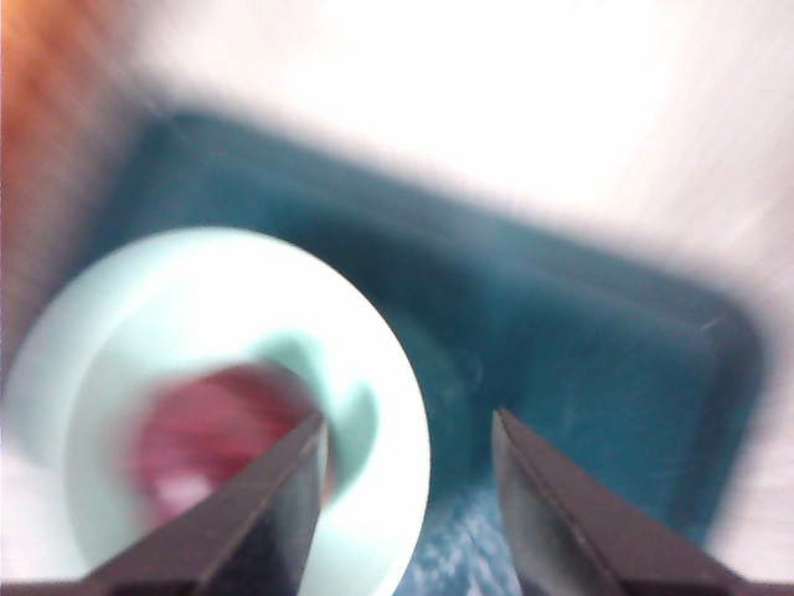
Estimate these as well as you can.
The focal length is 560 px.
Operator: does the gripper need to shift left to line up with the spot near 205,441
Robot: yes
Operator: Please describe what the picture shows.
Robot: The blurry picture shows a pale green bowl holding a dark red object, beside or on a dark blue tray on a light surface, with two dark gripper fingers at the bottom edge.
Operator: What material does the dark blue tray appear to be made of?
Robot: The tray appears to be made of plastic.
Operator: Along the line the hand is pointing, how far ahead of the fingertips does the spot near 205,441 lie?
Robot: 4.4 centimetres
Operator: In the left-right direction, how far is the bowl near 383,411 from the fingers?
Robot: left by 0.8 centimetres
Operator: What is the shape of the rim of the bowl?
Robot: The rim of the bowl is round.
Operator: Is the bowl near 383,411 still farther away than 10 centimetres along the line the tool tip is pointing?
Robot: no
